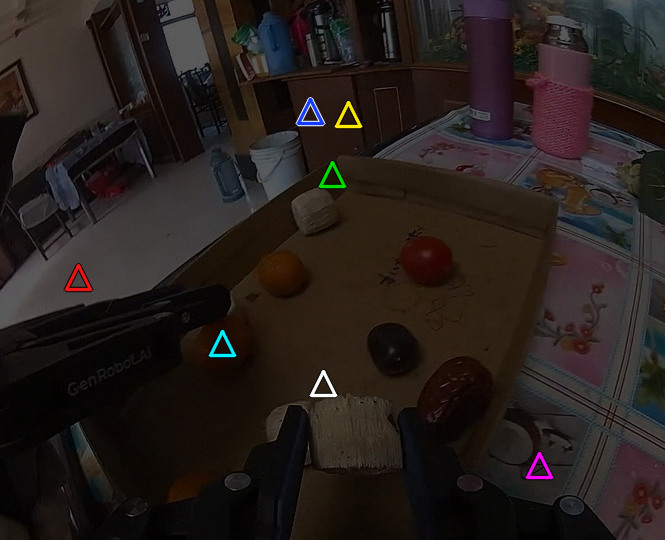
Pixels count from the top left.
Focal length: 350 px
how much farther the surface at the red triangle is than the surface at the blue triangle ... 0.540 m
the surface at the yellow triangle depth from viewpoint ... 1.449 m
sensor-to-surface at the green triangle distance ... 0.328 m
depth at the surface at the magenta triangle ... 0.121 m
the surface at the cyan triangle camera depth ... 0.179 m
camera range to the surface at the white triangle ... 0.177 m
